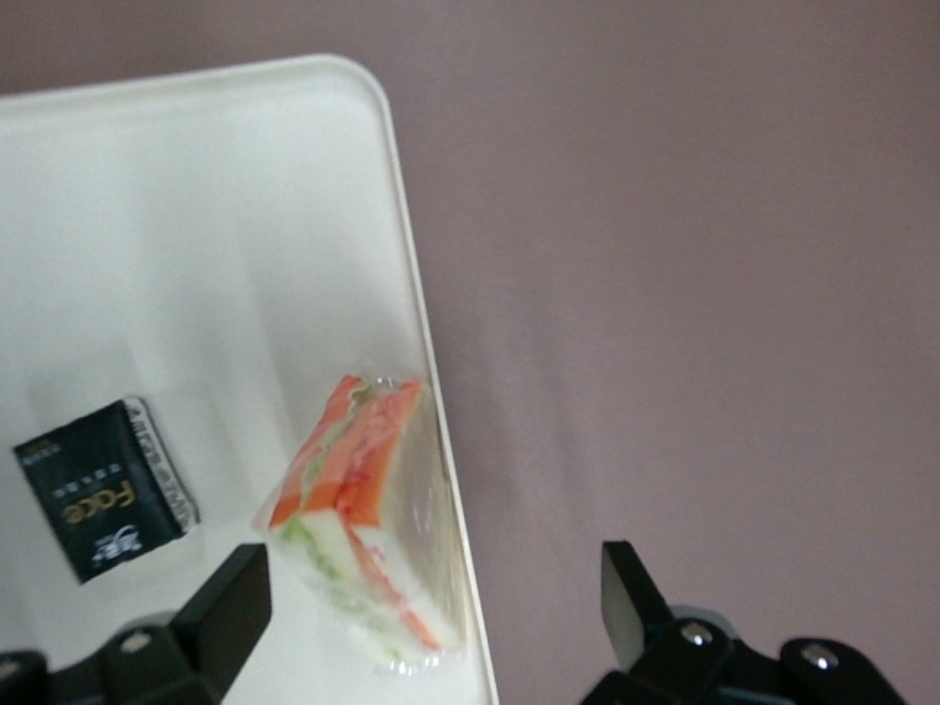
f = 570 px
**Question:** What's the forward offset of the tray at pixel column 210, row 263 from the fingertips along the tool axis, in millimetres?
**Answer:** 148 mm

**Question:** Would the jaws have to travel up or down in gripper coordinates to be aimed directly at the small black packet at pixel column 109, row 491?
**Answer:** Down

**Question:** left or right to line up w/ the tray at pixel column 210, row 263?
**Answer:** Left

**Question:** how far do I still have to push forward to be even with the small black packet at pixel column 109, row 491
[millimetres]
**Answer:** 104 mm

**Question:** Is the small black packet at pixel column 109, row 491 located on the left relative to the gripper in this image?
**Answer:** Yes

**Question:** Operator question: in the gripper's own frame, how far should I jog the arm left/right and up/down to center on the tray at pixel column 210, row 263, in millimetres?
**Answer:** 129 mm left and 82 mm up

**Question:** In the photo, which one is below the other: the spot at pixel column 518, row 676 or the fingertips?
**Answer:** The spot at pixel column 518, row 676

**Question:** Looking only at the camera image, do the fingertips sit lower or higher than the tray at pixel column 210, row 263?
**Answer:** Lower

